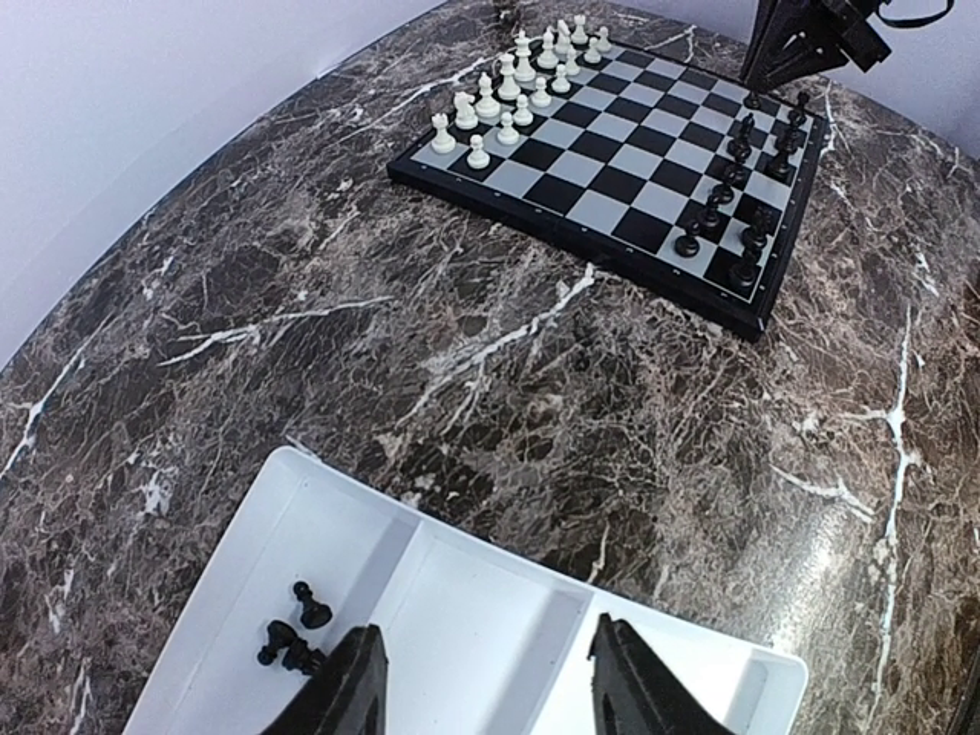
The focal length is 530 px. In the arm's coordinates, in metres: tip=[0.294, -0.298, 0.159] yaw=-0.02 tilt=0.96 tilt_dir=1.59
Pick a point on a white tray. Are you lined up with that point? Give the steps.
White tray: pixel (487, 631)
Where the gripper would land, going straight down: (511, 652)
Offset right in the image ≈ -0.010 m
Offset up in the image ≈ 0.011 m
Image right, in the arm's axes = (cos(yaw), sin(yaw)) = (cos(-0.02), sin(-0.02)) = (1.000, -0.020)
Image up, in the arm's axes = (-sin(yaw), cos(yaw)) = (0.020, 1.000)
Move = offset right × image right + offset up × image up = -0.010 × (1.000, -0.020) + 0.011 × (0.020, 1.000) = (-0.010, 0.011) m
Goal = tip + move = (0.294, -0.298) + (-0.010, 0.011) = (0.284, -0.287) m
Distance to move = √((-0.010)² + 0.011²) = 0.015 m
Lined up (within 0.02 m)? 0.015 < 0.02, so yes
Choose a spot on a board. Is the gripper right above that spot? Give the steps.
Board: pixel (620, 161)
Where the gripper would land, going straight down: (511, 652)
Offset right in the image ≈ 0.094 m
Offset up in the image ≈ 0.304 m
Image right, in the arm's axes = (cos(yaw), sin(yaw)) = (cos(-0.02), sin(-0.02)) = (1.000, -0.020)
Image up, in the arm's axes = (-sin(yaw), cos(yaw)) = (0.020, 1.000)
Move = offset right × image right + offset up × image up = 0.094 × (1.000, -0.020) + 0.304 × (0.020, 1.000) = (0.100, 0.302) m
Goal = tip + move = (0.294, -0.298) + (0.100, 0.302) = (0.394, 0.004) m
Distance to move = √(0.100² + 0.302²) = 0.318 m
Lined up (within 0.02 m)? 0.318 ≥ 0.02, so no
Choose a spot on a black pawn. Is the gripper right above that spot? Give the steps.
Black pawn: pixel (317, 613)
Where the gripper would land, going straight down: (511, 652)
Offset right in the image ≈ -0.089 m
Offset up in the image ≈ 0.016 m
Image right, in the arm's axes = (cos(yaw), sin(yaw)) = (cos(-0.02), sin(-0.02)) = (1.000, -0.020)
Image up, in the arm's axes = (-sin(yaw), cos(yaw)) = (0.020, 1.000)
Move = offset right × image right + offset up × image up = -0.089 × (1.000, -0.020) + 0.016 × (0.020, 1.000) = (-0.089, 0.018) m
Goal = tip + move = (0.294, -0.298) + (-0.089, 0.018) = (0.205, -0.280) m
Distance to move = √((-0.089)² + 0.018²) = 0.091 m
Lined up (within 0.02 m)? 0.091 ≥ 0.02, so no
